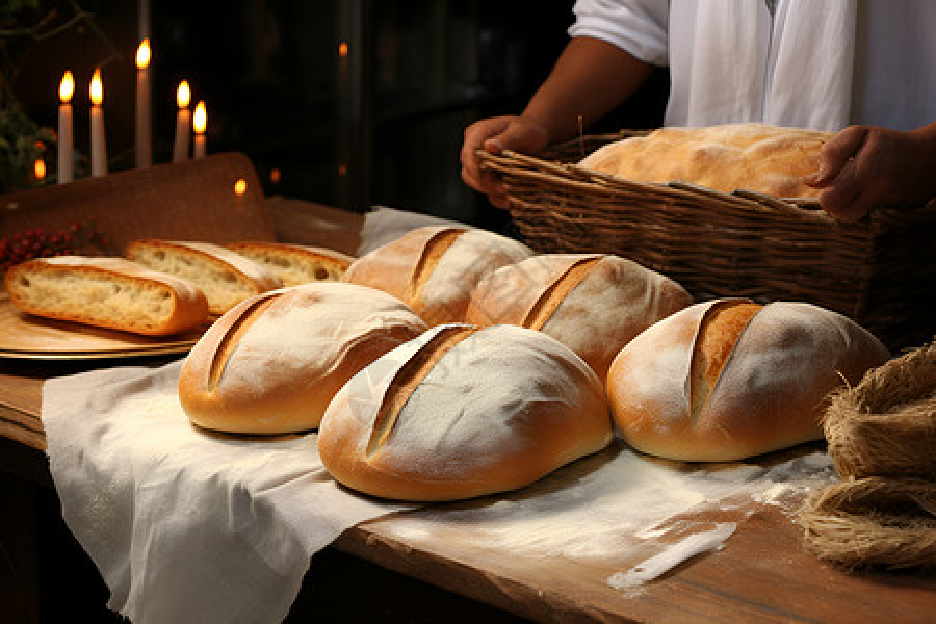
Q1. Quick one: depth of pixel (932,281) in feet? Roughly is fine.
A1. Depth: 5 feet.

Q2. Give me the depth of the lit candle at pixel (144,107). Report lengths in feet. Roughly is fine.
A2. About 6 feet.

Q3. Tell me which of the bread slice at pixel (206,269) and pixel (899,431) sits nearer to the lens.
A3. Looks like pixel (899,431).

